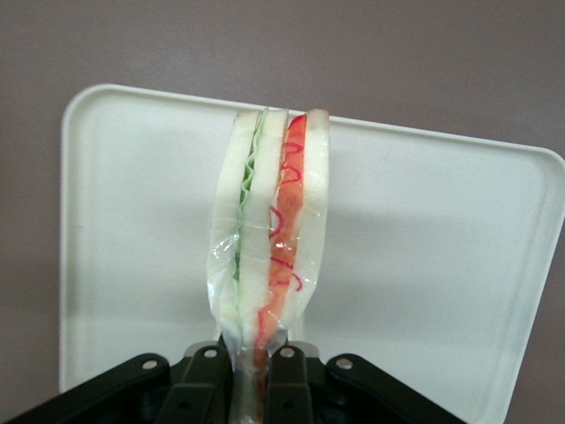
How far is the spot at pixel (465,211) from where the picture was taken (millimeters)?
That's 277 millimeters.
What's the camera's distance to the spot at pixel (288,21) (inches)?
That's 9.6 inches.
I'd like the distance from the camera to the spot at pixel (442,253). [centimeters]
Its depth is about 28.3 centimeters.
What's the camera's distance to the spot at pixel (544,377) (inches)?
12.4 inches or so.
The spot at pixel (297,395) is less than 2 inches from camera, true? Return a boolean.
false
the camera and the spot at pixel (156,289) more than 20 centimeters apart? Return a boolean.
true
